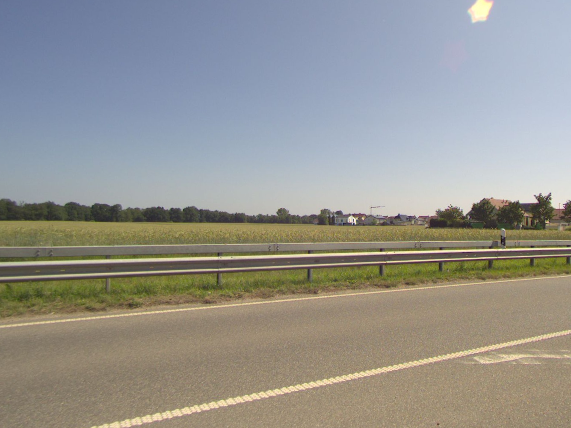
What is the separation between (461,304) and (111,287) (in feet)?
20.5

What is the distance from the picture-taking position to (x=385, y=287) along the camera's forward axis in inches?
339

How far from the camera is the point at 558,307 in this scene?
22.6 ft

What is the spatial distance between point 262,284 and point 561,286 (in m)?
6.74

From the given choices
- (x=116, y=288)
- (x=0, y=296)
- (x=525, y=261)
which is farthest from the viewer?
(x=525, y=261)

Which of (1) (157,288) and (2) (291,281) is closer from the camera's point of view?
(1) (157,288)

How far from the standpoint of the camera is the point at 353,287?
8.61 meters

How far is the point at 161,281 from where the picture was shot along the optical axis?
901 cm

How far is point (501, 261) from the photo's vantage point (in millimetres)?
13017

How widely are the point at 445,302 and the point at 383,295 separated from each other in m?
1.15

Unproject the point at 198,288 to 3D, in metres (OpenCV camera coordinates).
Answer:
(-1.57, 1.32, 7.86)

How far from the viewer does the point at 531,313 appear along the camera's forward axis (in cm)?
637

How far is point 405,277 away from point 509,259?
6629 mm

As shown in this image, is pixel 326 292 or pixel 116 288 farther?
pixel 326 292

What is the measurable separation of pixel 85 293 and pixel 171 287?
1395 mm

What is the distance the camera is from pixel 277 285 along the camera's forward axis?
8.13 metres

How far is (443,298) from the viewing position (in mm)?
7458

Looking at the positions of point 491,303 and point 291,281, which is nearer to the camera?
point 491,303

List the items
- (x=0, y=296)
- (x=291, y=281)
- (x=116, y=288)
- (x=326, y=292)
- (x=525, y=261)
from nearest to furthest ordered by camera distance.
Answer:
(x=0, y=296)
(x=116, y=288)
(x=326, y=292)
(x=291, y=281)
(x=525, y=261)

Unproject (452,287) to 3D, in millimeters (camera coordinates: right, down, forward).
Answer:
(3556, 1494, 8694)

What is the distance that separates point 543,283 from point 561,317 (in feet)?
12.0

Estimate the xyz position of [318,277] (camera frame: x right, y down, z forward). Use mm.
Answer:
(737, 1336, 9214)

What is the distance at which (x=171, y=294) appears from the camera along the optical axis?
7299 millimetres
